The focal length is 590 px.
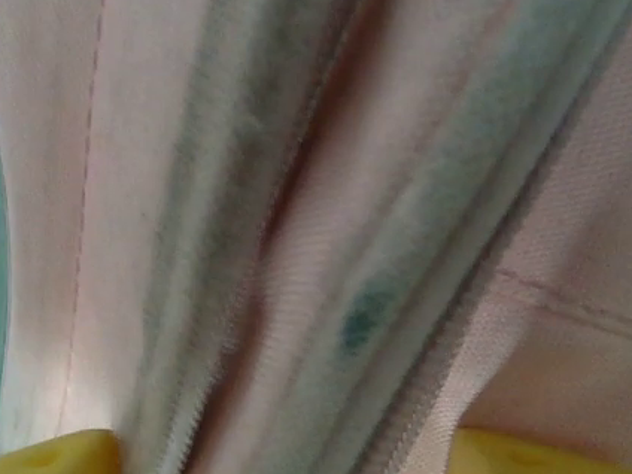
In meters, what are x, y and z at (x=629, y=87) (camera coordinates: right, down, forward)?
(0.037, -0.018, 0.071)

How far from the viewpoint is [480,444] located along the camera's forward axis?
3.30 inches

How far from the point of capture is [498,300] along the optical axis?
8.2 centimetres

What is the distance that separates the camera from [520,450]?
0.081 metres

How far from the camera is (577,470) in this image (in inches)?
3.01

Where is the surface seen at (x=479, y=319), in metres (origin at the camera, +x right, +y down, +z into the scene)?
(0.023, 0.012, 0.084)

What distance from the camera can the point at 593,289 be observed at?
77 mm

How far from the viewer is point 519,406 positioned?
8.5cm

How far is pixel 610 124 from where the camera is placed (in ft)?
0.239

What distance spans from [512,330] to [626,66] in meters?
0.036

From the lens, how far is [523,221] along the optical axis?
79 millimetres

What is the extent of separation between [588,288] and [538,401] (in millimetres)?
18

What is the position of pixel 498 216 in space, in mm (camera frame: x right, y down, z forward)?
(24, -3, 79)

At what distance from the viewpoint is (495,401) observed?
0.086 metres
